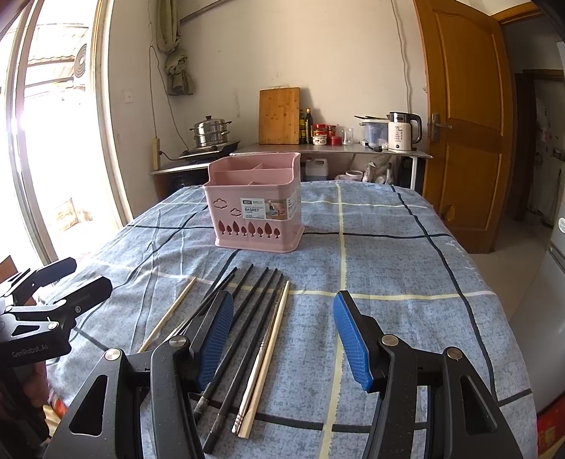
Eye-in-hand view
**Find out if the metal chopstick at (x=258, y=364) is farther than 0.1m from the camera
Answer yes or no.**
Yes.

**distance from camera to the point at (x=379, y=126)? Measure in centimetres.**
128.9cm.

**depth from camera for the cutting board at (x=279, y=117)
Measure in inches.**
61.1in.

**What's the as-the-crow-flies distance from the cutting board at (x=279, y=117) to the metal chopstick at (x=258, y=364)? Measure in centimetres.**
166.5cm.

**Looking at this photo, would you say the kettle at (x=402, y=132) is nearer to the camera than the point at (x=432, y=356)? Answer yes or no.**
No.

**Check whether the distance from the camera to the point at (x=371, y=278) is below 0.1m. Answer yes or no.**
No.

